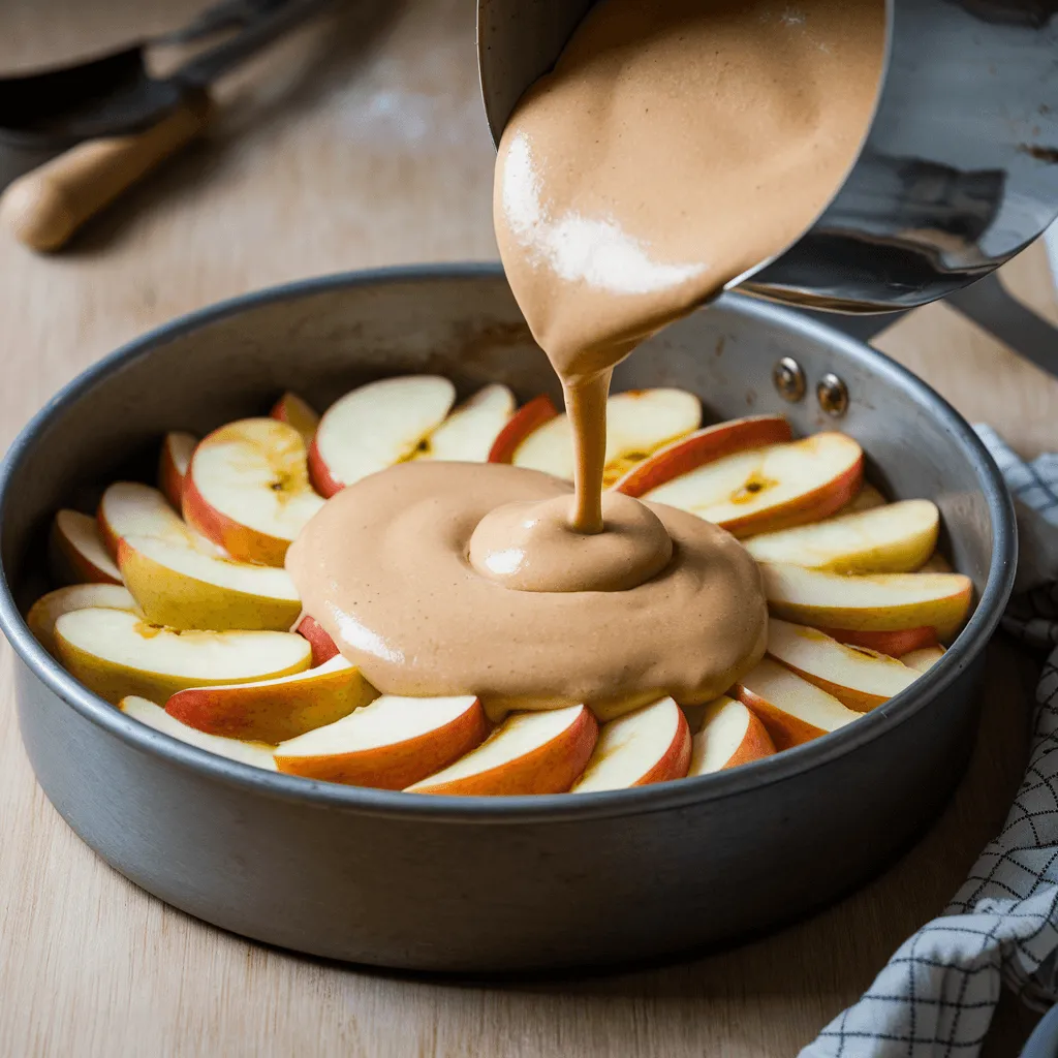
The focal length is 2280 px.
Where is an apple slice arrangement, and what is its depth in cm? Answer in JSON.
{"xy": [320, 718], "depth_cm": 56.1}
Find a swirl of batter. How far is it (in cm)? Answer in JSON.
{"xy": [520, 631], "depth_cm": 55.7}
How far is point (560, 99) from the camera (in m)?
0.530
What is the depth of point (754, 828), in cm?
50.7
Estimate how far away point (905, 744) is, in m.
0.523
